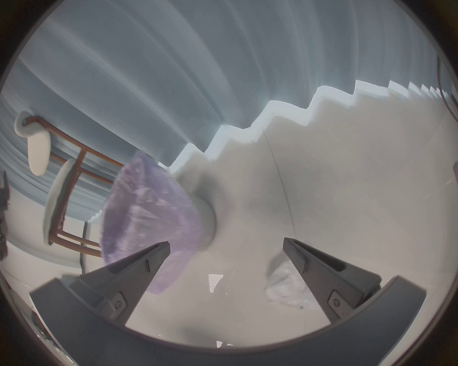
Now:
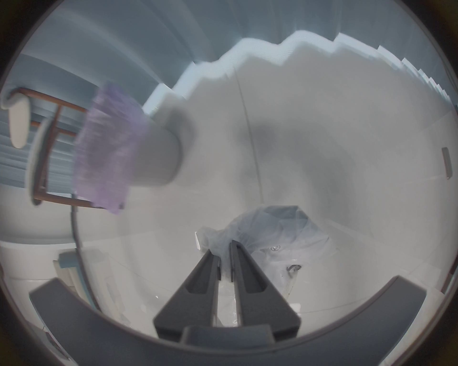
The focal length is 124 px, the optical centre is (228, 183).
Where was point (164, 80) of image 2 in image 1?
[195, 142]
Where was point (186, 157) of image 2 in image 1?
[222, 228]
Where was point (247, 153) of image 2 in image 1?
[287, 229]
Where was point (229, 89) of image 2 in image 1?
[261, 156]
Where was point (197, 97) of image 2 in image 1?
[228, 162]
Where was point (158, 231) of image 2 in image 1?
[188, 295]
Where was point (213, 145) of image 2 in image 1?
[251, 218]
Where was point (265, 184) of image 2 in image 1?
hidden
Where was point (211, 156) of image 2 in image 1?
[249, 230]
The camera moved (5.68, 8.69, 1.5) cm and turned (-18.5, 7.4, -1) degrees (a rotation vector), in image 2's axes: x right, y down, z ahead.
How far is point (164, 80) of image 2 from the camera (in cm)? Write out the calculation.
Match in image 1: (195, 142)
Lens distortion: too large to triangulate
Depth by eye ≈ 31.7 cm
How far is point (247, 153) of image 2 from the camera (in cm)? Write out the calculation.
Match in image 1: (287, 229)
Lens distortion: too large to triangulate
Depth by eye ≈ 28.0 cm
